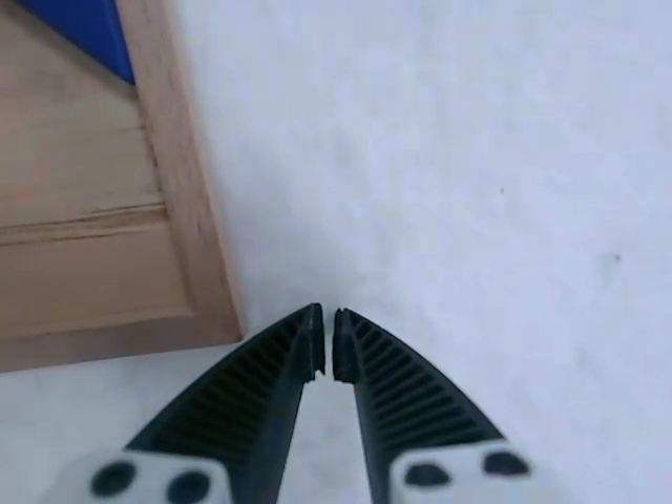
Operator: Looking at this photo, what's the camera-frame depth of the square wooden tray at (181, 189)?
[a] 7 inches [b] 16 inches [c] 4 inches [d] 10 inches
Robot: c
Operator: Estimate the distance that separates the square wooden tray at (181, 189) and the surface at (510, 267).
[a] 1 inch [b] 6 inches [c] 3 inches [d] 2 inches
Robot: c
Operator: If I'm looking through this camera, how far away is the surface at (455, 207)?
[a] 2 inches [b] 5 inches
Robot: b
